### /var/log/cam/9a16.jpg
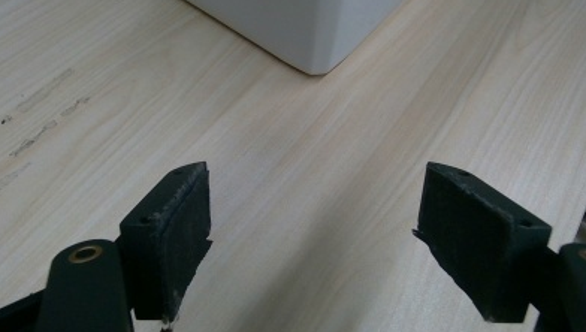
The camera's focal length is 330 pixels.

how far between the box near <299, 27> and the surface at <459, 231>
That's roughly 13.0 cm.
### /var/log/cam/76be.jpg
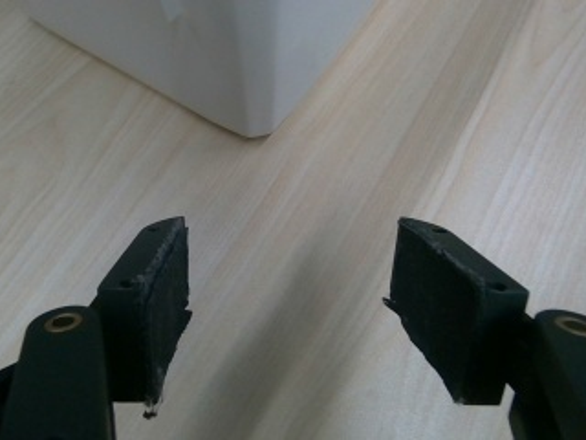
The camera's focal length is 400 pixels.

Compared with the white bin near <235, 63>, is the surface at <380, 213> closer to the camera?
no
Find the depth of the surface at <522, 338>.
The depth is 7.4 cm.
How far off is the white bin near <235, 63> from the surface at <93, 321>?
That's roughly 9.6 cm.
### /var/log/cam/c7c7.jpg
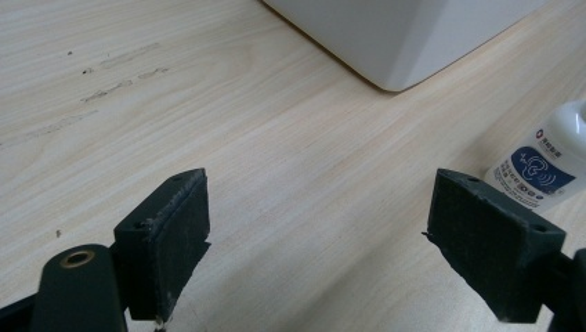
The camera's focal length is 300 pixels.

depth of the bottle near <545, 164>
Estimated at 12.2 cm.
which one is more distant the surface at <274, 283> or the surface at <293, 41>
Looks like the surface at <293, 41>.
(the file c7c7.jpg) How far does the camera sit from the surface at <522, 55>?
The camera is 22.7 cm from the surface at <522, 55>.
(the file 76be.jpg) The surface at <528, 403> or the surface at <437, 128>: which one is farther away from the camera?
The surface at <437, 128>, by depth.
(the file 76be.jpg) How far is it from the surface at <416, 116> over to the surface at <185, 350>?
About 14.4 cm apart.
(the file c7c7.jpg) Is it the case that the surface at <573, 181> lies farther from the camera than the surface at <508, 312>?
yes
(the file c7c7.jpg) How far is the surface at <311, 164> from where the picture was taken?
The surface at <311, 164> sits about 15.8 cm away.
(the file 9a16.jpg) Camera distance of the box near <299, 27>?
It's about 17.0 cm away.
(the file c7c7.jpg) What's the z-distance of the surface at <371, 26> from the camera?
Roughly 16.6 cm from the viewpoint.
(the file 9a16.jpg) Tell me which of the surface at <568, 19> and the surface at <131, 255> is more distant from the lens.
The surface at <568, 19> is further.
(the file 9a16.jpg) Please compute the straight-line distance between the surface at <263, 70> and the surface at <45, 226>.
Just about 14.8 cm.
